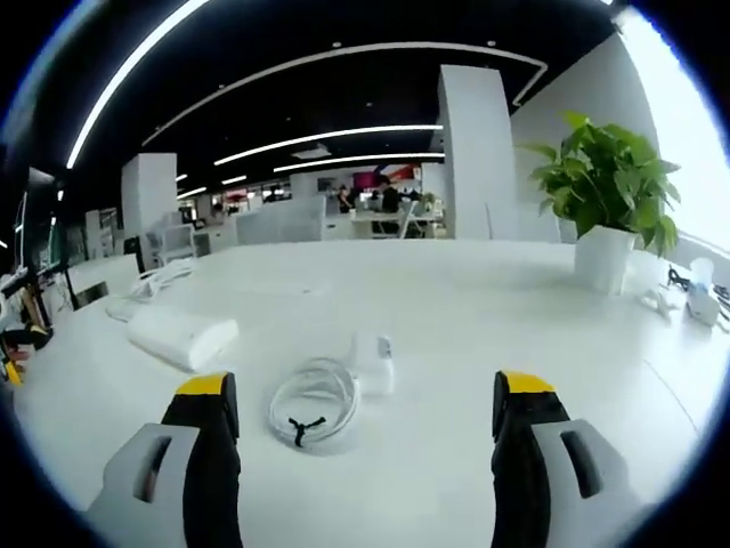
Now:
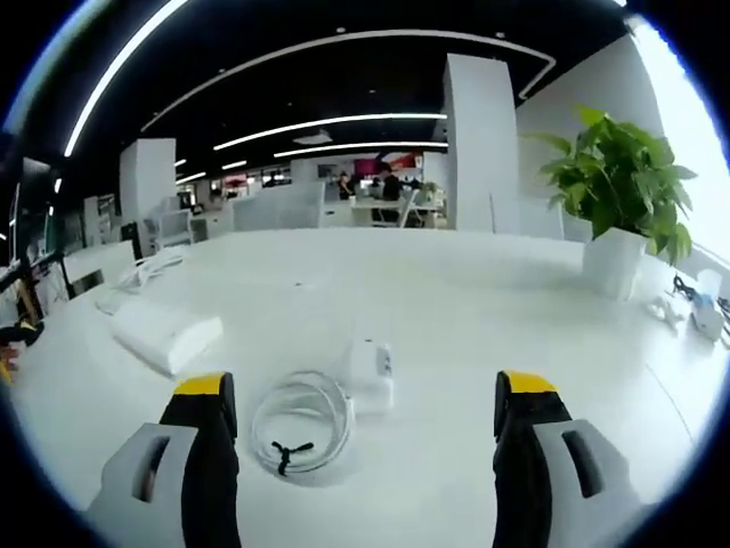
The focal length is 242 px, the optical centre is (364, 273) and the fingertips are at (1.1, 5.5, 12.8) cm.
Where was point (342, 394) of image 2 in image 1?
[350, 375]
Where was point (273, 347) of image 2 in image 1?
[285, 344]
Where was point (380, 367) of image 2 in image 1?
[382, 352]
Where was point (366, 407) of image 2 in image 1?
[371, 389]
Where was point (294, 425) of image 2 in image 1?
[308, 405]
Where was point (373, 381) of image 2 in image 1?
[376, 368]
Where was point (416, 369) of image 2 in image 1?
[415, 359]
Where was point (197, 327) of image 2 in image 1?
[214, 328]
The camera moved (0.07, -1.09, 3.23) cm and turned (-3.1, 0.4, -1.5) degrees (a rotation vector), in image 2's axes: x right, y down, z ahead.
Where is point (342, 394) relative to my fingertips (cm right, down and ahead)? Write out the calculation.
Match in image 1: (350, 375)
Lens distortion: too large to triangulate
Estimated depth ≈ 13.8 cm
Right of the camera ≈ -1.4 cm
Down from the camera ≈ 7.6 cm
From the fingertips = (right, down, depth) − fingertips = (-1.4, 7.6, 13.8) − (1.1, 5.5, 12.8) = (-2.5, 2.1, 1.0) cm
Between the fingers? no
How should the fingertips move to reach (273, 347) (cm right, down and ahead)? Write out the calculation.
Match in image 1: (285, 344)
Lens distortion: small
Corrected for the turn = (285, 344) rotated by (3.1, -0.4, 1.5) degrees = (283, 328)
Shift in y = 328 − 347 = -19 px
Pixels from centre = 328 − 273 = 55 px
Depth = (focal length × move down − pixels from centre × move ahead) / shift = (242 × (-1.09) − 55 × 3.23) / (-19) = (-263.78 − 177.65) / (-19) = -441.43 / (-19) = 23.2 cm
Right of the camera ≈ -9.6 cm
Down from the camera ≈ 7.8 cm
From the fingertips = (right, down, depth) − fingertips = (-9.6, 7.8, 23.2) − (1.1, 5.5, 12.8) = (-10.7, 2.3, 10.4) cm
Between the fingers? no
